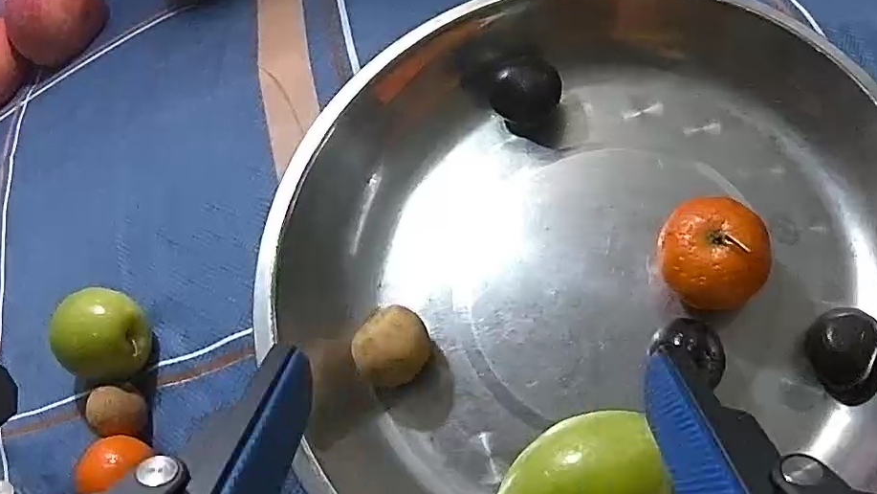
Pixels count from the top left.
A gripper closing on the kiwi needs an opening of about three centimetres.
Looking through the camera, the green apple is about fourteen centimetres away.
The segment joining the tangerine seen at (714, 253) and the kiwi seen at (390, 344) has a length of ten centimetres.
